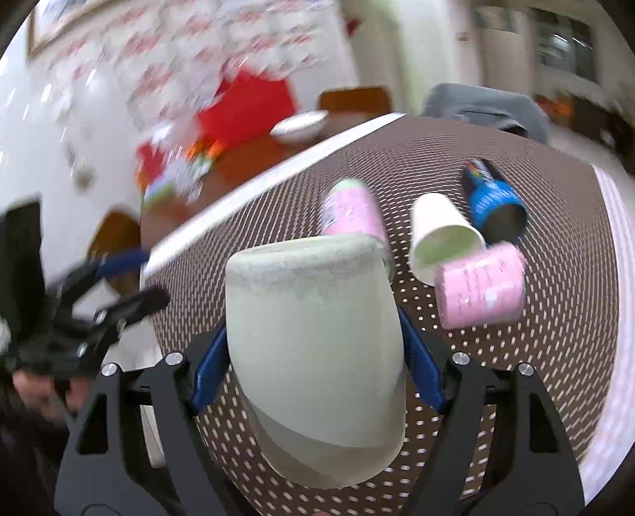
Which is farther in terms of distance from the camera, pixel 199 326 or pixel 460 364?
pixel 199 326

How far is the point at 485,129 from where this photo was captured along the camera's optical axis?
466 mm

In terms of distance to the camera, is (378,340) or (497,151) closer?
(378,340)

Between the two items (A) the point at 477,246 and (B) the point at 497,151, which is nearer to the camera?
(A) the point at 477,246

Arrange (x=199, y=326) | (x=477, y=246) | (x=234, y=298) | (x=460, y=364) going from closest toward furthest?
(x=460, y=364) < (x=234, y=298) < (x=477, y=246) < (x=199, y=326)

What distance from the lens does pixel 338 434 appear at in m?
0.08

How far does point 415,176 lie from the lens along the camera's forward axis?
36.7 centimetres

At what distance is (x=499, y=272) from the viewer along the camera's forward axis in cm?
14.5

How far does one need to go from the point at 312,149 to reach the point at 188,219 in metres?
0.34

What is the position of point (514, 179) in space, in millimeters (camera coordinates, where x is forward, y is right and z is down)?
(298, 328, -126)

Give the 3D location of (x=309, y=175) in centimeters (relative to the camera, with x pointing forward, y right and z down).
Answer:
(46.3, -1.6, -16.1)

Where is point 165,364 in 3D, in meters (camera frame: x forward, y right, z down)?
(0.070, -0.054, 0.039)

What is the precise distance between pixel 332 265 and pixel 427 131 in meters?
0.59

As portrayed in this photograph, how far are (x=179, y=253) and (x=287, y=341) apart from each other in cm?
38.2

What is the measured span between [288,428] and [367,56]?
256.5 cm

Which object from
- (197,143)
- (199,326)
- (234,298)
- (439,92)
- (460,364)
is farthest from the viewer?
(197,143)

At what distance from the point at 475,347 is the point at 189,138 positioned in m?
1.15

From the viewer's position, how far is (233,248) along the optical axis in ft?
1.15

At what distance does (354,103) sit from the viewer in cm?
88.2

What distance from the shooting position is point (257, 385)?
0.08 metres

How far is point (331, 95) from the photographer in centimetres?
95.9

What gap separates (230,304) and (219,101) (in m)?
0.91

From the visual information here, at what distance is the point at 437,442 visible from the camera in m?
0.04
